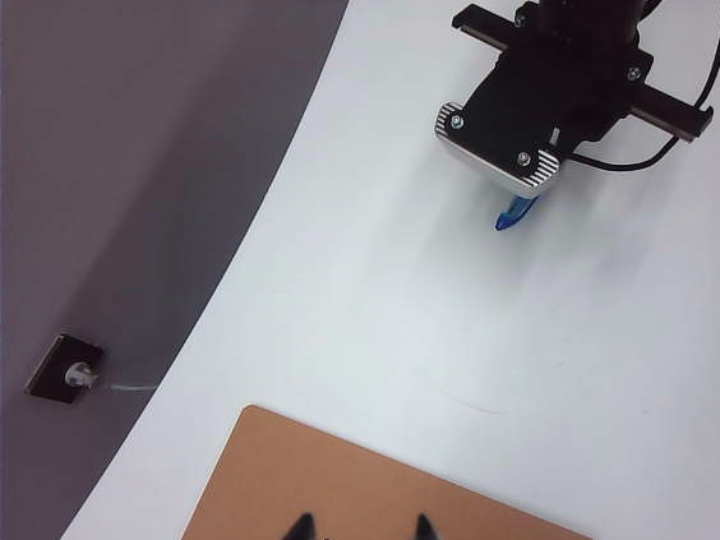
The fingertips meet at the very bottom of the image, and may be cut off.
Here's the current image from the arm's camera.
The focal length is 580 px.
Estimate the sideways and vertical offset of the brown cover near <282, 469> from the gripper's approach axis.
The gripper should go 8.6 centimeters left and 21.0 centimeters down.
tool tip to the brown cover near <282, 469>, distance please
It's 32.0 centimeters.
